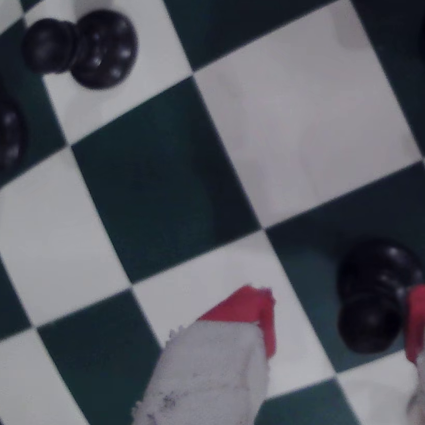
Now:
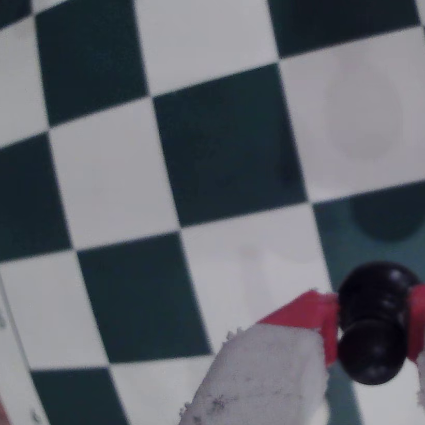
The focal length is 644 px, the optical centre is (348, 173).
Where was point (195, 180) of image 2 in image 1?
[96, 401]
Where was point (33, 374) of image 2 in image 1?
out of view
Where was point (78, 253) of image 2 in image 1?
out of view
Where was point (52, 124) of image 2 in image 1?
out of view
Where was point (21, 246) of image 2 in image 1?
out of view
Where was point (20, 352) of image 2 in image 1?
out of view
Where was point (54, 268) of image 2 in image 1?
out of view
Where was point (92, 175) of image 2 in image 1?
[14, 397]
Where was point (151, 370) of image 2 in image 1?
out of view
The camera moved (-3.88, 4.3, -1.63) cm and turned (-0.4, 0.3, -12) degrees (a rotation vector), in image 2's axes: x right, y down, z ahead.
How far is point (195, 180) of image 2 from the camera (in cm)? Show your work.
Match in image 1: (96, 401)
Lens distortion: too large to triangulate
Depth by eye ≈ 16.5 cm
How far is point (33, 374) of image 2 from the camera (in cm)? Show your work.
Match in image 1: out of view, so can't triangulate
Depth by eye ≈ 18.2 cm
